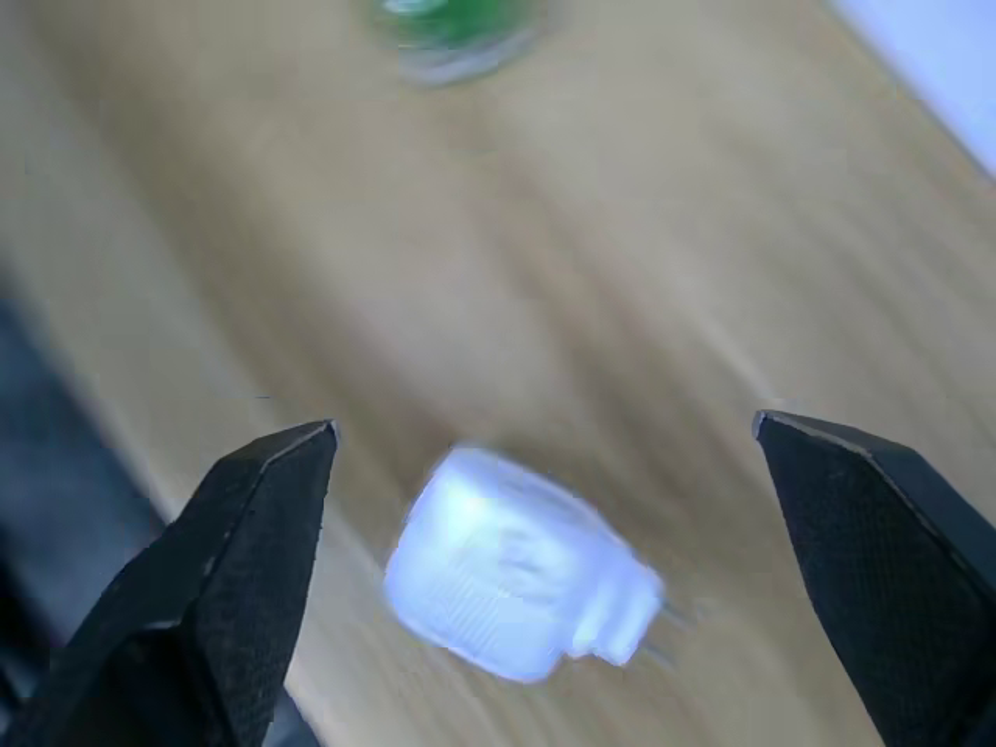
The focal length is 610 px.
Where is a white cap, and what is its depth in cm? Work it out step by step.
Position in the image: (509, 575)
Endpoints: (406, 519), (641, 637)
Size in pixels = √((641 − 406)² + (637 − 519)²) = 263 px
Actual size ≈ 6.3 cm
Depth = focal length × actual size / size in pixels = 610 × 6.3 / 263 = 14.6 cm
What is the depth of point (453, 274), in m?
0.191
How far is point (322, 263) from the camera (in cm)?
19.4
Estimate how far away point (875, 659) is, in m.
0.073
